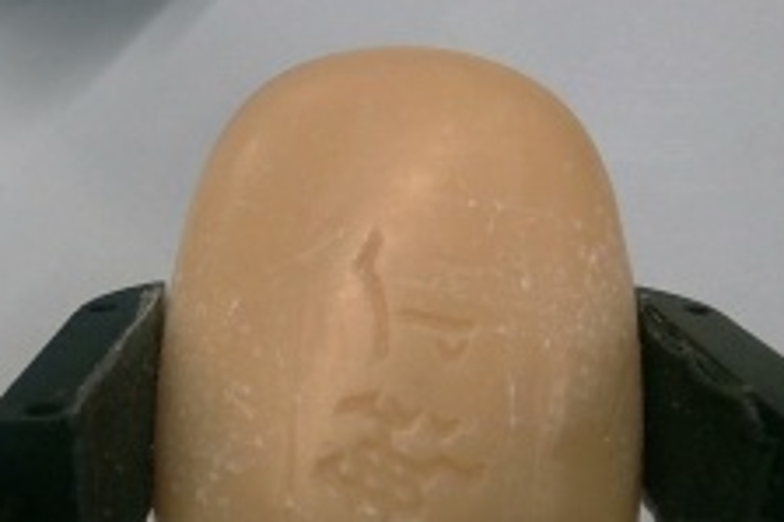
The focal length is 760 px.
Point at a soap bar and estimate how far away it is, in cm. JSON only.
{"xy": [400, 383], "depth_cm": 7.5}
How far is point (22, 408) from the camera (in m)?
0.07
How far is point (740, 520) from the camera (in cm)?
7.5
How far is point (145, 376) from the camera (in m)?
0.09
